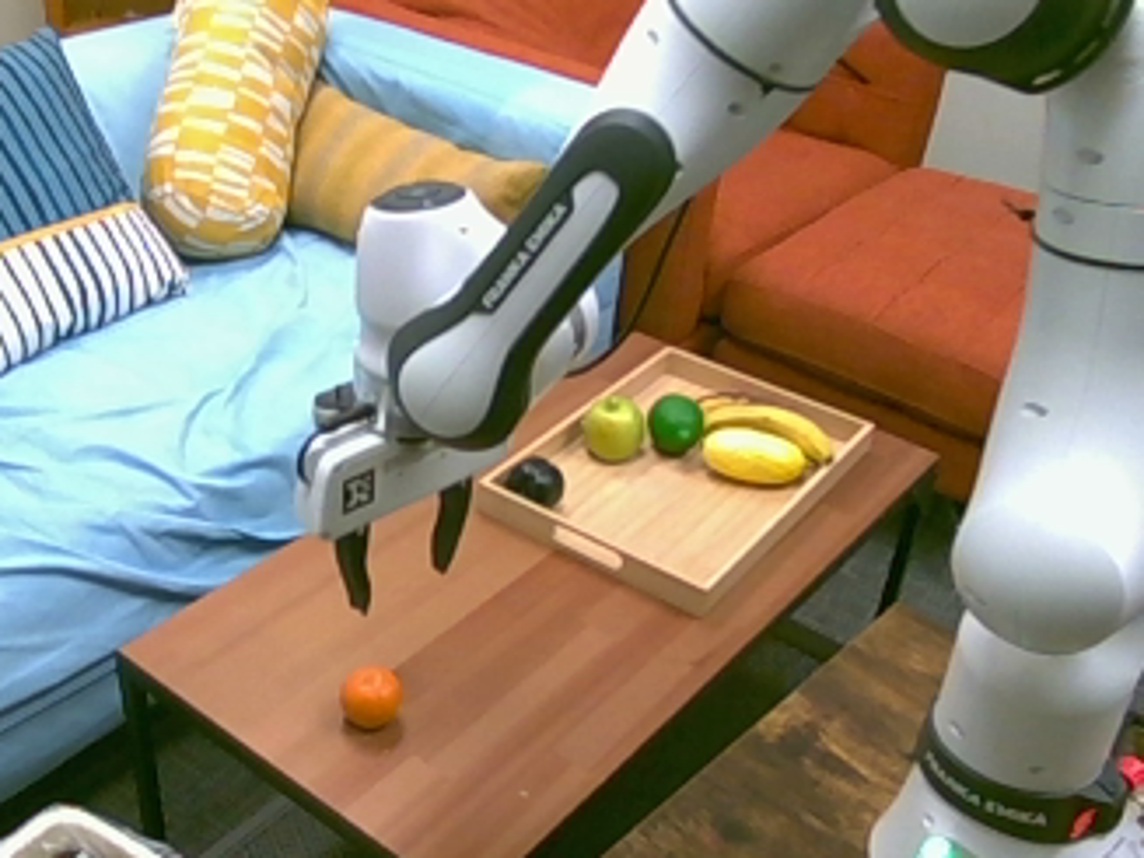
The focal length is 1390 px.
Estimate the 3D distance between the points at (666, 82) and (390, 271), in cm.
25.4
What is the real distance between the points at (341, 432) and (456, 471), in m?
0.126
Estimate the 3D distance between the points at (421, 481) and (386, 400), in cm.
9.6
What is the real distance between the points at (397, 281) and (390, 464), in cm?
15.7
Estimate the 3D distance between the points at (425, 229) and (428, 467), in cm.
21.4
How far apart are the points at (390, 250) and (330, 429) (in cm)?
14.1
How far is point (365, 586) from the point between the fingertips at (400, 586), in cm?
5.7
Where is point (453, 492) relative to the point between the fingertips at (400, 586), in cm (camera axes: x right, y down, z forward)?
4.3, -8.0, -2.9
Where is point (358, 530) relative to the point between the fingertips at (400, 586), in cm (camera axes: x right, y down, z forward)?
-3.3, -5.0, -8.6
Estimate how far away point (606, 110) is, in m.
0.800
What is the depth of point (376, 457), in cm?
104.7
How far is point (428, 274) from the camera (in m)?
0.969
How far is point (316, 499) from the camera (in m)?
1.035
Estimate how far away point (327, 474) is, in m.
1.023
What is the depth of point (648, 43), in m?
0.793
